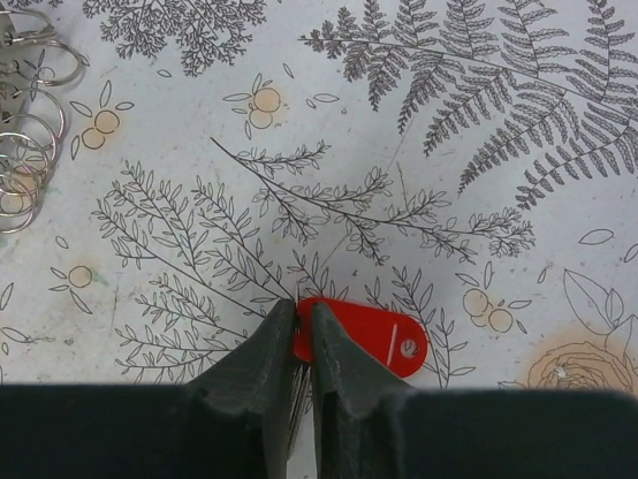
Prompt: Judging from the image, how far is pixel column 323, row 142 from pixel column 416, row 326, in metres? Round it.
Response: 0.07 metres

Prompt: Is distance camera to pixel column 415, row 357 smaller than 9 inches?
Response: Yes

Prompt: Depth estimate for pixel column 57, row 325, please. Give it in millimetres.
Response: 154 millimetres

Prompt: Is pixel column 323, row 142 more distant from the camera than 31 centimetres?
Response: No

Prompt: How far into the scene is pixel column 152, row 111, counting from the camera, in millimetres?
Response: 168 millimetres

